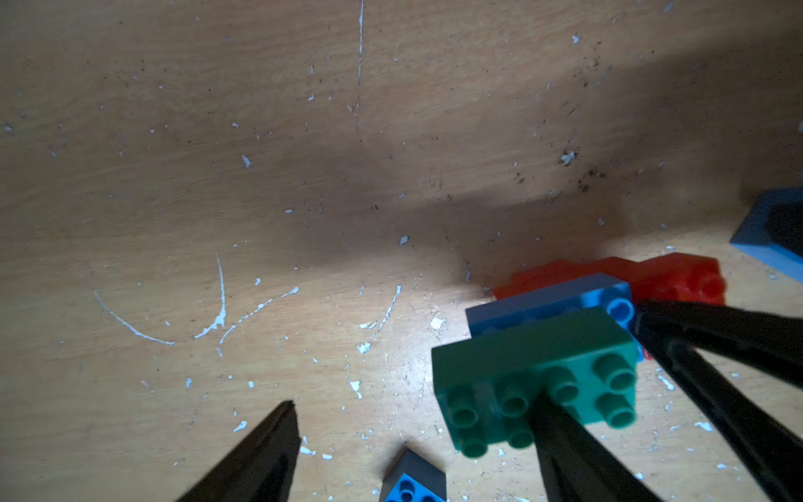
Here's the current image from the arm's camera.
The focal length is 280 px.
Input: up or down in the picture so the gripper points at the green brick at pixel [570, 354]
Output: up
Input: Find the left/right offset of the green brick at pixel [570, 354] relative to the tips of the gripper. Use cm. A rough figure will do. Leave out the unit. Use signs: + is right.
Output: 5
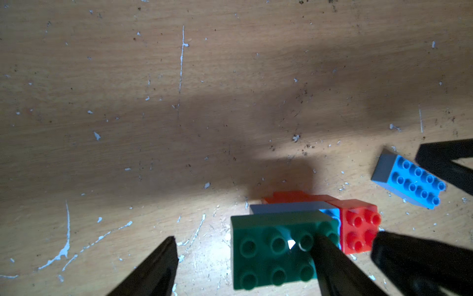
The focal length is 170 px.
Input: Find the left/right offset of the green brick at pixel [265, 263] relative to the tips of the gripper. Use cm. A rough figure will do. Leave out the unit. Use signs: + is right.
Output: 1
